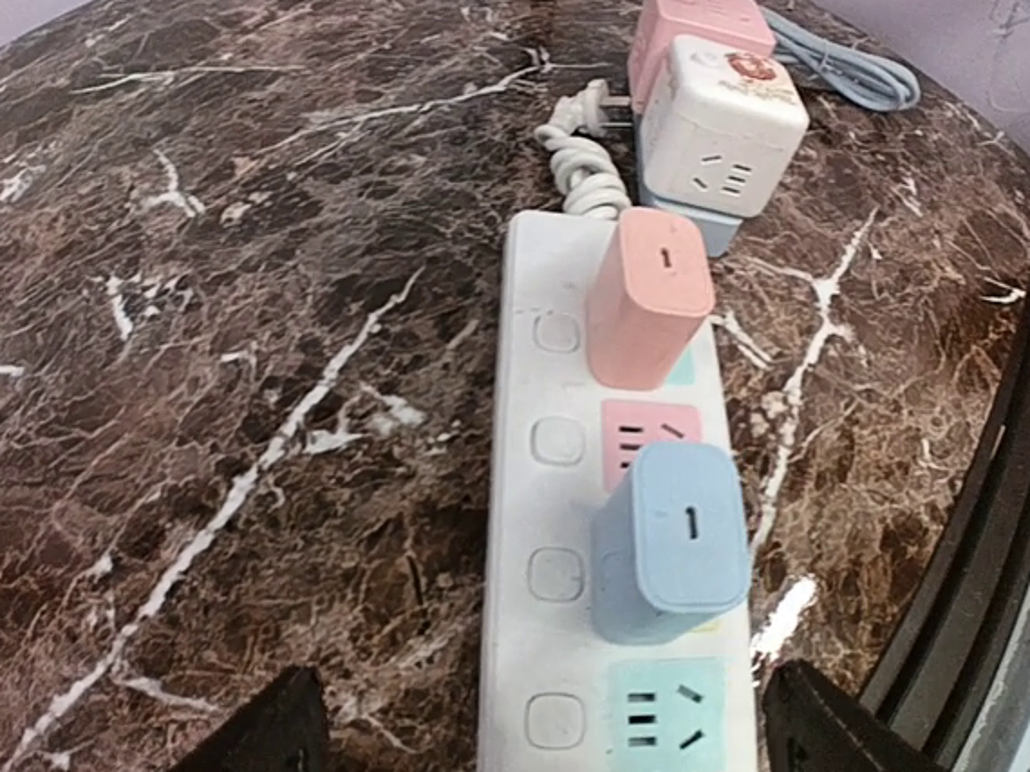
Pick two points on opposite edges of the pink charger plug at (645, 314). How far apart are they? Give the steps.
Physical size: about 5.9 cm
Opposite edges: (616, 387), (684, 218)
Size in pixels = sqrt((684 - 616)^2 + (387 - 218)^2) = 182 px
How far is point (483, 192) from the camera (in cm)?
28.9
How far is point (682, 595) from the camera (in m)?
0.126
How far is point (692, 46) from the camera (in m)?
0.233
